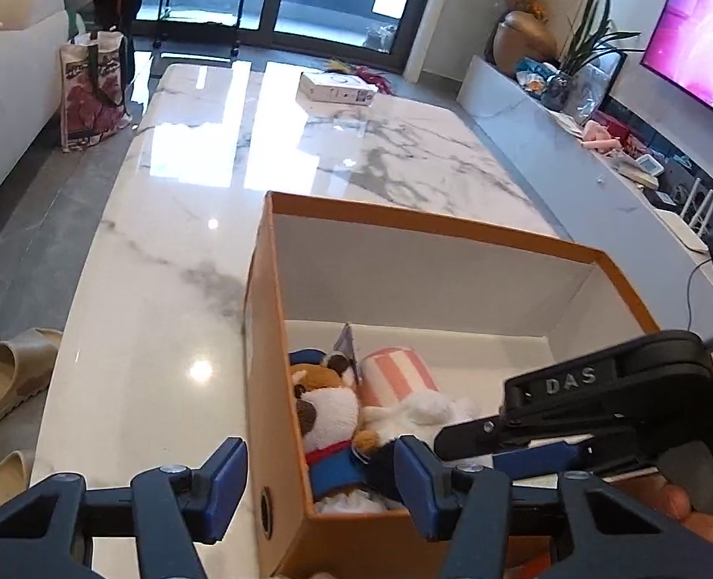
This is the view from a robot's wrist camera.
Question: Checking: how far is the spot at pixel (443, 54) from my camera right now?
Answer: Roughly 260.6 cm

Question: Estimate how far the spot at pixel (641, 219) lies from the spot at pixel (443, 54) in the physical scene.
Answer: Roughly 173.6 cm

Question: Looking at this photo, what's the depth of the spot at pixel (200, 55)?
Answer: Roughly 218.8 cm

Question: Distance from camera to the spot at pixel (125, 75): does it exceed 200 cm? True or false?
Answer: False

